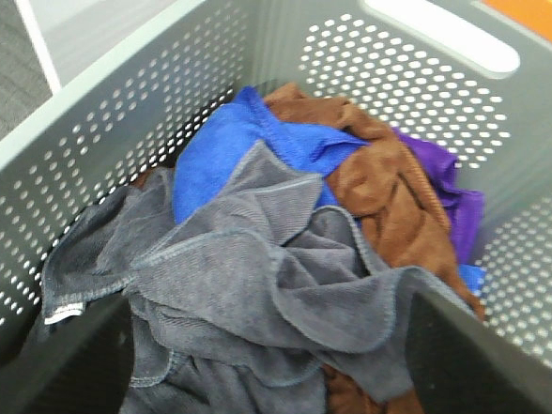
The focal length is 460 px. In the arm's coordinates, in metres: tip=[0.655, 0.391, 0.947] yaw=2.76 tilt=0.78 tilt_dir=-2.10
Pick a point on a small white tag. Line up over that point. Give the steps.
Small white tag: pixel (63, 313)
Going straight down, the gripper lands at: (222, 368)
Offset right in the picture ≈ -0.092 m
Offset up in the picture ≈ 0.030 m
Picture right, in the arm's axes = (cos(yaw), sin(yaw)) = (cos(2.76), sin(2.76)) = (-0.928, 0.372)
Picture up, in the arm's axes = (-sin(yaw), cos(yaw)) = (-0.372, -0.928)
Move = offset right × picture right + offset up × picture up = -0.092 × (-0.928, 0.372) + 0.030 × (-0.372, -0.928) = (0.074, -0.062) m
New position = tip + move = (0.655, 0.391) + (0.074, -0.062) = (0.729, 0.329) m
Length of the move = √(0.074² + (-0.062)²) = 0.097 m
Lined up to begin with (within 0.02 m)? 0.097 ≥ 0.02, so no
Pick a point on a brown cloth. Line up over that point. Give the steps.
Brown cloth: pixel (393, 188)
Going straight down, the gripper lands at: (222, 368)
Offset right in the picture ≈ 0.123 m
Offset up in the picture ≈ 0.131 m
Picture right, in the arm's axes = (cos(yaw), sin(yaw)) = (cos(2.76), sin(2.76)) = (-0.928, 0.372)
Picture up, in the arm's axes = (-sin(yaw), cos(yaw)) = (-0.372, -0.928)
Move = offset right × picture right + offset up × picture up = 0.123 × (-0.928, 0.372) + 0.131 × (-0.372, -0.928) = (-0.163, -0.076) m
New position = tip + move = (0.655, 0.391) + (-0.163, -0.076) = (0.492, 0.315) m
Length of the move = √((-0.163)² + (-0.076)²) = 0.180 m
Lined up to begin with (within 0.02 m)? 0.180 ≥ 0.02, so no
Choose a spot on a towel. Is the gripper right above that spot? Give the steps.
Towel: pixel (253, 283)
Going straight down, the gripper lands at: (222, 368)
Offset right in the picture ≈ 0.012 m
Offset up in the picture ≈ 0.040 m
Picture right, in the arm's axes = (cos(yaw), sin(yaw)) = (cos(2.76), sin(2.76)) = (-0.928, 0.372)
Picture up, in the arm's axes = (-sin(yaw), cos(yaw)) = (-0.372, -0.928)
Move = offset right × picture right + offset up × picture up = 0.012 × (-0.928, 0.372) + 0.040 × (-0.372, -0.928) = (-0.026, -0.033) m
New position = tip + move = (0.655, 0.391) + (-0.026, -0.033) = (0.629, 0.358) m
Length of the move = √((-0.026)² + (-0.033)²) = 0.042 m
Lined up (within 0.02 m)? 0.042 ≥ 0.02, so no
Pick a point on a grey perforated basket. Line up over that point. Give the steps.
Grey perforated basket: pixel (84, 160)
Going straight down, the gripper lands at: (222, 368)
Offset right in the picture ≈ -0.086 m
Offset up in the picture ≈ 0.109 m
Picture right, in the arm's axes = (cos(yaw), sin(yaw)) = (cos(2.76), sin(2.76)) = (-0.928, 0.372)
Picture up, in the arm's axes = (-sin(yaw), cos(yaw)) = (-0.372, -0.928)
Move = offset right × picture right + offset up × picture up = -0.086 × (-0.928, 0.372) + 0.109 × (-0.372, -0.928) = (0.039, -0.133) m
New position = tip + move = (0.655, 0.391) + (0.039, -0.133) = (0.694, 0.258) m
Length of the move = √(0.039² + (-0.133)²) = 0.139 m
Lined up to begin with (within 0.02 m)? 0.139 ≥ 0.02, so no
